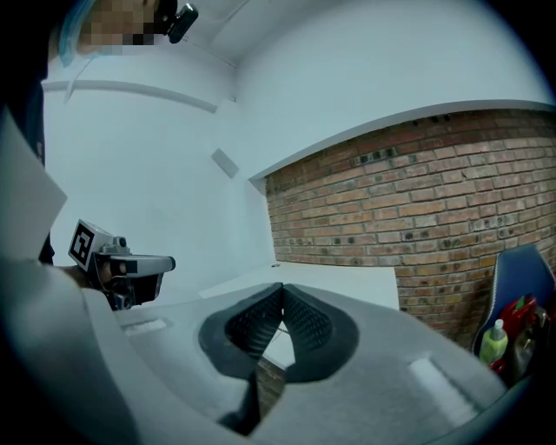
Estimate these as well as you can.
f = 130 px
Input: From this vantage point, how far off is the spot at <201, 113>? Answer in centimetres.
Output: About 87.8 cm.
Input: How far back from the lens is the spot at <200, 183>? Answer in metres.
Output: About 0.845 m.
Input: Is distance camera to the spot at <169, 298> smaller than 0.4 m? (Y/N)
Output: N.
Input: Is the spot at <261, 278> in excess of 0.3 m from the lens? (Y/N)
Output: Y.
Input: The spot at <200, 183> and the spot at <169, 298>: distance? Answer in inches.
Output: About 31.2 in.
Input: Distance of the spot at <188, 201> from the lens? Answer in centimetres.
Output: About 78.3 cm.
